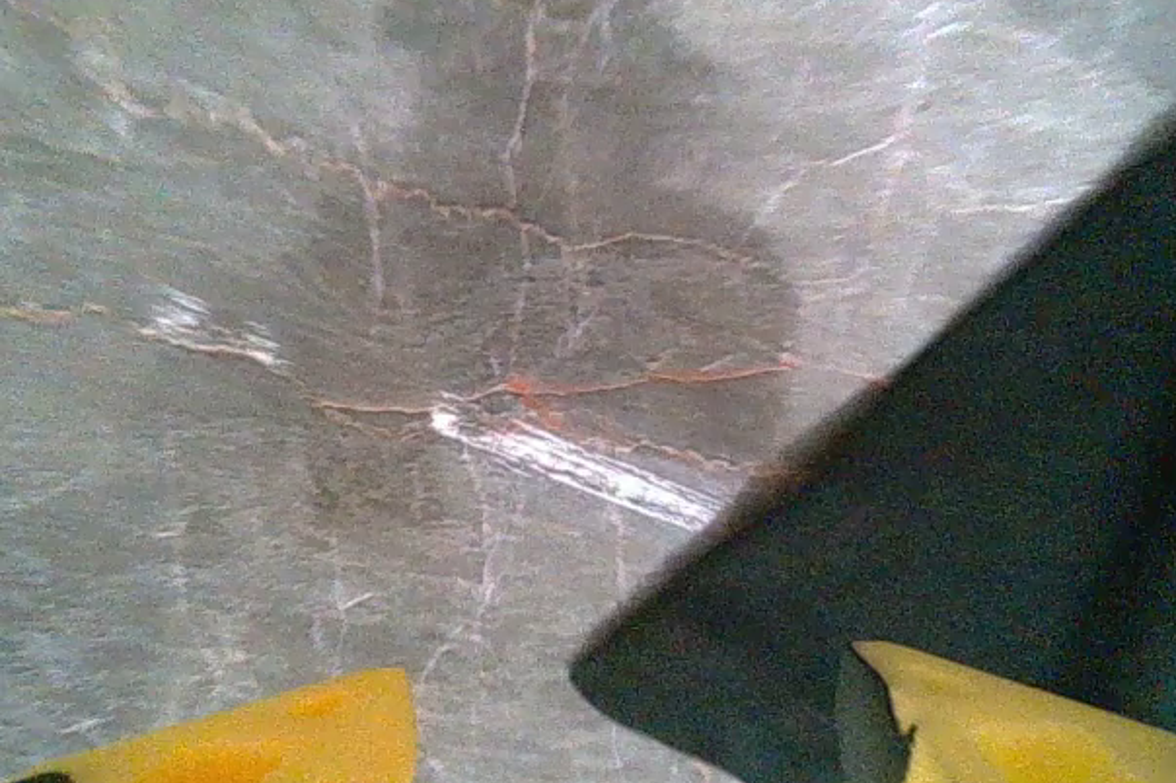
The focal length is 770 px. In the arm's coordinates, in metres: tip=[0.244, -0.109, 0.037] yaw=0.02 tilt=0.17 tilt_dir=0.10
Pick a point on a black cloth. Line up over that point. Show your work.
Black cloth: pixel (1023, 515)
Going straight down, the gripper lands at: (596, 560)
Offset right in the image: about 0.069 m
Offset up in the image: about 0.002 m
Image right, in the arm's axes = (cos(yaw), sin(yaw)) = (cos(0.02), sin(0.02)) = (1.000, 0.020)
Image up, in the arm's axes = (-sin(yaw), cos(yaw)) = (-0.020, 1.000)
Move = offset right * image right + offset up * image up = 0.069 * (1.000, 0.020) + 0.002 * (-0.020, 1.000) = (0.069, 0.003) m
New position = tip + move = (0.244, -0.109) + (0.069, 0.003) = (0.313, -0.106) m
Length of the move = sqrt(0.069^2 + 0.003^2) = 0.069 m
Lined up already (within 0.02 m)? 0.069 >= 0.02, so no
